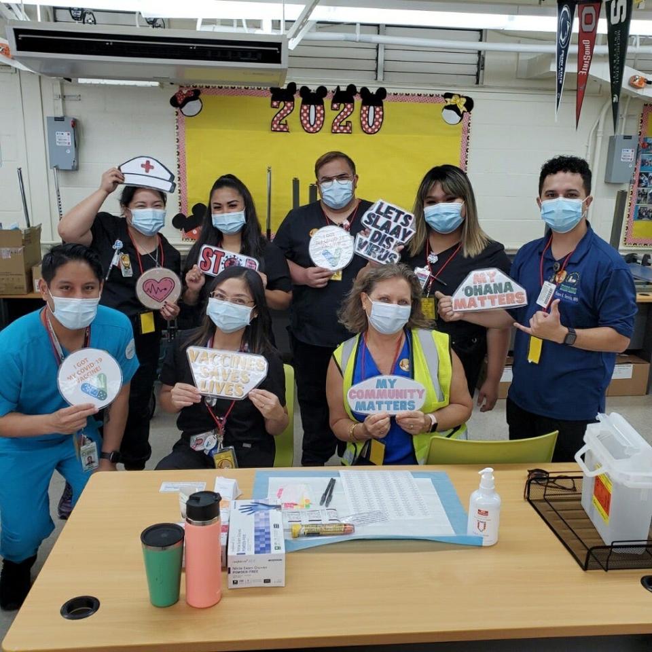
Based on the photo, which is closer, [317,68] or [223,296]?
[223,296]

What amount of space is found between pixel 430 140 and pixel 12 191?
12.5 feet

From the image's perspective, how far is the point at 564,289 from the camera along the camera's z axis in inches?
93.2

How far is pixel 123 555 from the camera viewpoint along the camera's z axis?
145cm

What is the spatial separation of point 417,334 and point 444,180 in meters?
0.85

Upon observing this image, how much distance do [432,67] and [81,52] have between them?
3.42 m

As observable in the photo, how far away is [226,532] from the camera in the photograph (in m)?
1.43

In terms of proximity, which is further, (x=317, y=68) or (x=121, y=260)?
(x=317, y=68)

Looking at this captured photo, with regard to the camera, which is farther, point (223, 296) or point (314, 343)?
point (314, 343)

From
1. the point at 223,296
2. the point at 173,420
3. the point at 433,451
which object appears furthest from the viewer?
the point at 173,420

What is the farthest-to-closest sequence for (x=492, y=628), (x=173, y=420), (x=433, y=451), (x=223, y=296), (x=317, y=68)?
(x=317, y=68)
(x=173, y=420)
(x=223, y=296)
(x=433, y=451)
(x=492, y=628)

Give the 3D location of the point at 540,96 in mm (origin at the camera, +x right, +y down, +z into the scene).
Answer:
(2030, -2172, 5551)

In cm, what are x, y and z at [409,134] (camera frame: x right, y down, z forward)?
(77, -176, 541)

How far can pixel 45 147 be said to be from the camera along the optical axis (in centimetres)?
518

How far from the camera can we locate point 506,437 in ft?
13.8

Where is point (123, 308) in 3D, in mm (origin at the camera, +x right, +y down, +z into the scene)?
(-1040, -89, 3006)

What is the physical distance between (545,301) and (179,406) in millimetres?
1527

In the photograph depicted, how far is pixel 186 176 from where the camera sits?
17.4 ft

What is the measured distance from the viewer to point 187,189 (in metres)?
5.32

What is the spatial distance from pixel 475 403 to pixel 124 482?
3.61 metres

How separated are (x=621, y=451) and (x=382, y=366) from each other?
95 cm

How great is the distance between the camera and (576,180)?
2395mm

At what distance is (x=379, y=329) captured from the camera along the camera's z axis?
2.30m
